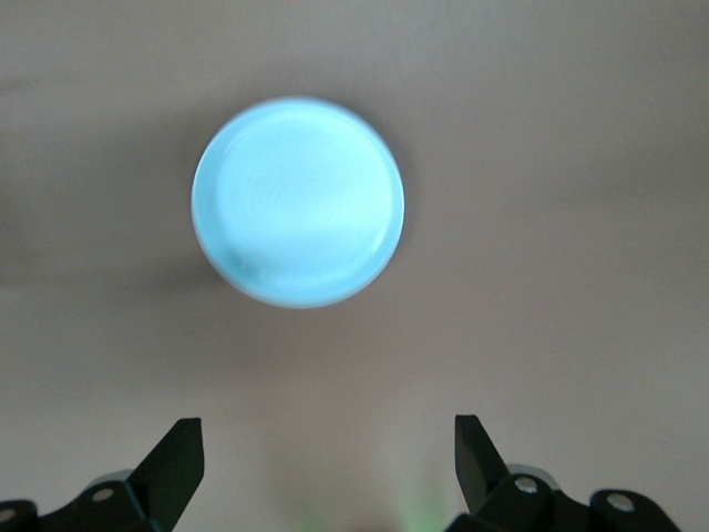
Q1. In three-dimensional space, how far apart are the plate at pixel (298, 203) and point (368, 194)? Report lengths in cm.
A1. about 6.3 cm

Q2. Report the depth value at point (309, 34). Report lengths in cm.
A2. about 33.0 cm

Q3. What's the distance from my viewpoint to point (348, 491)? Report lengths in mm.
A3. about 545 mm

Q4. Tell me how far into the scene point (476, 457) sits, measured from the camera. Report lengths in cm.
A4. about 11.9 cm

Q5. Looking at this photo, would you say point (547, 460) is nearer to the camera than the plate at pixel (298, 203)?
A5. no

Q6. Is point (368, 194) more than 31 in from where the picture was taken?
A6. no

